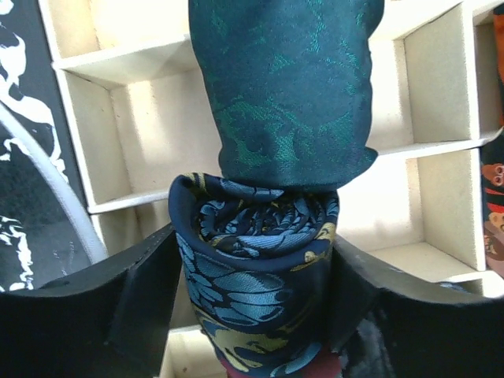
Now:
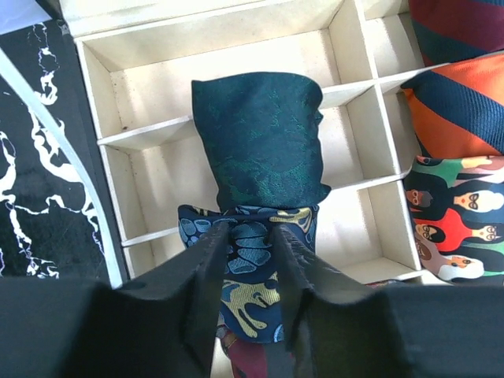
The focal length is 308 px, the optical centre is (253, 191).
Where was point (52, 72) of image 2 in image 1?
out of view
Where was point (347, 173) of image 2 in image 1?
[392, 134]
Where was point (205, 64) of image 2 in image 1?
out of view
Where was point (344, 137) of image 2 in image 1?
[396, 83]
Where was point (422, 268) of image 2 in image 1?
[487, 268]
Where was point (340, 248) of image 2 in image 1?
[373, 229]
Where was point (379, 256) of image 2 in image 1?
[420, 241]
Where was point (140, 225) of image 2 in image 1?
[122, 184]
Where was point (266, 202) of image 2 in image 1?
[287, 170]
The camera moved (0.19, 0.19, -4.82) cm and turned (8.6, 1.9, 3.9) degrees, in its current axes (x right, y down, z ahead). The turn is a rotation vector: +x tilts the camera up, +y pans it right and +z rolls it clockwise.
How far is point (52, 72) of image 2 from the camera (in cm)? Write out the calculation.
In image 1: out of view, so can't triangulate
Estimated depth ≈ 21.2 cm
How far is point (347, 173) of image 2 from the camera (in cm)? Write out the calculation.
In image 1: (392, 134)
Lens distortion: small
With the camera's turn undone = (392, 134) rotated by (-8.6, -1.9, -3.9) degrees = (375, 173)
Disparity in x = 375 - 347 = 28 px
Pixels from centre = 375 - 253 = 122 px
Depth = (focal length · move right - pixels from centre · move ahead) / disparity = (308 · 0.19 - 122 · (-4.82)) / 28 = (58.52 - (-588.04)) / 28 = 646.56 / 28 = 23.1 cm
